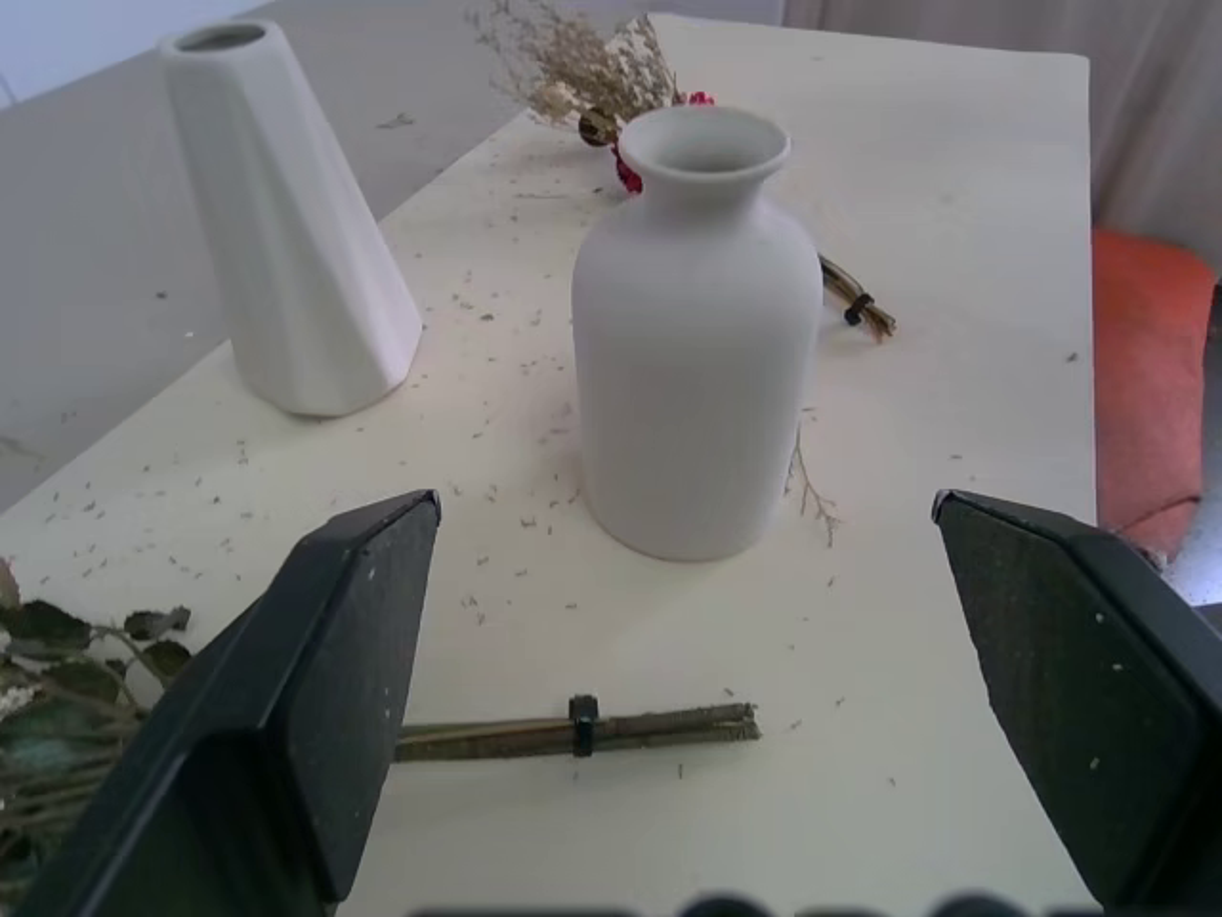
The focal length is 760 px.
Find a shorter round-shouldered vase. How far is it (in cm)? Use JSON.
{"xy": [692, 335], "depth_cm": 20.3}
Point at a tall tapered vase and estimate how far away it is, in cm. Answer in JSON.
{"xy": [287, 213], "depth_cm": 26.5}
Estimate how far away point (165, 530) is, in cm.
28.4
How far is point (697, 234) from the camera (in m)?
0.20
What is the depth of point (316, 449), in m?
0.31
